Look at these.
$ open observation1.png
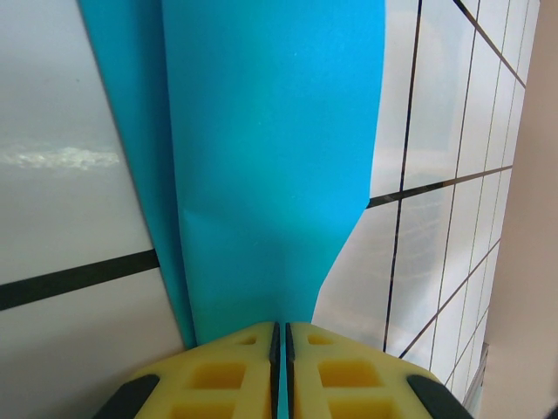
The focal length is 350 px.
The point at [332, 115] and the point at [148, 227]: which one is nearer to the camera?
The point at [148, 227]
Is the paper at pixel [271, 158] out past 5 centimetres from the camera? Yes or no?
Yes
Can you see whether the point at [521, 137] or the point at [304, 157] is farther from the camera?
The point at [521, 137]
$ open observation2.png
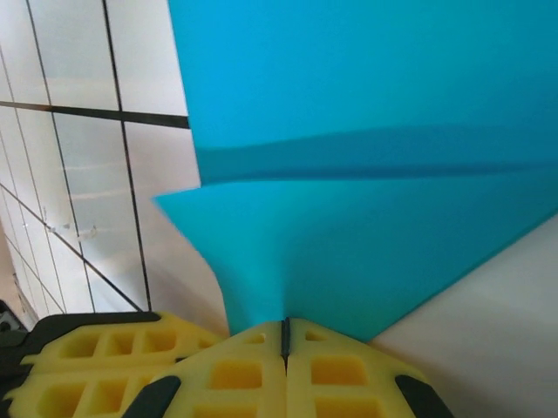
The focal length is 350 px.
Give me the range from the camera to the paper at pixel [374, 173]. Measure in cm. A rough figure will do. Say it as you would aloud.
Seven centimetres
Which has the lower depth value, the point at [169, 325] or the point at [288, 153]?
The point at [288, 153]
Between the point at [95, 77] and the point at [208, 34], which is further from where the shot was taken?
The point at [95, 77]
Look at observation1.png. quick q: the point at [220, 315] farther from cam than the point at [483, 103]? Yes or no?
No
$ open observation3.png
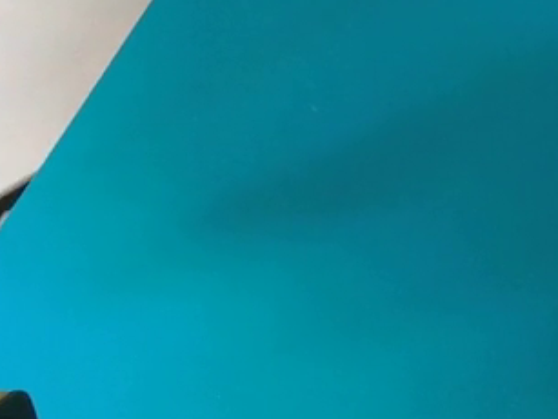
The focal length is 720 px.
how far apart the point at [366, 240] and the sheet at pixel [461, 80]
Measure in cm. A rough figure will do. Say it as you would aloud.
Three centimetres
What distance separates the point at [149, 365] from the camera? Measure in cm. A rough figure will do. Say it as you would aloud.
Thirteen centimetres
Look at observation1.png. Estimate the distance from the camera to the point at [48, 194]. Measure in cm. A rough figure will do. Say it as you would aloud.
Five centimetres
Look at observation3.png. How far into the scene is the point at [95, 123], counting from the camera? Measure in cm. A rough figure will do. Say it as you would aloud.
Thirteen centimetres
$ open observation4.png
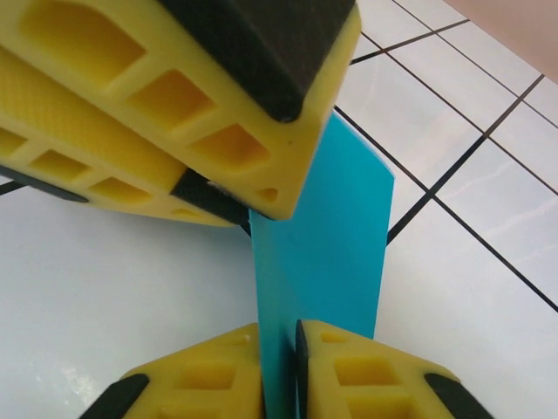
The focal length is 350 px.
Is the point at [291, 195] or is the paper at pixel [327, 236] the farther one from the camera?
The paper at pixel [327, 236]
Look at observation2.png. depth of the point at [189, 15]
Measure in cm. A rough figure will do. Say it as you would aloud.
Nine centimetres
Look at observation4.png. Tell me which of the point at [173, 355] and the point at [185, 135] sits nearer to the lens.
The point at [185, 135]
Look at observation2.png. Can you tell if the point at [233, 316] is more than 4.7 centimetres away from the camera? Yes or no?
Yes
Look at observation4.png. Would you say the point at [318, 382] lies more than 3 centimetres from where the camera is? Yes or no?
Yes
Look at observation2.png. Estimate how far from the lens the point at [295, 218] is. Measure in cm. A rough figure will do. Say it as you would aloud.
Eight centimetres
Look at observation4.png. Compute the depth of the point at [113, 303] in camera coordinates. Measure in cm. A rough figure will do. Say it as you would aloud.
Eleven centimetres
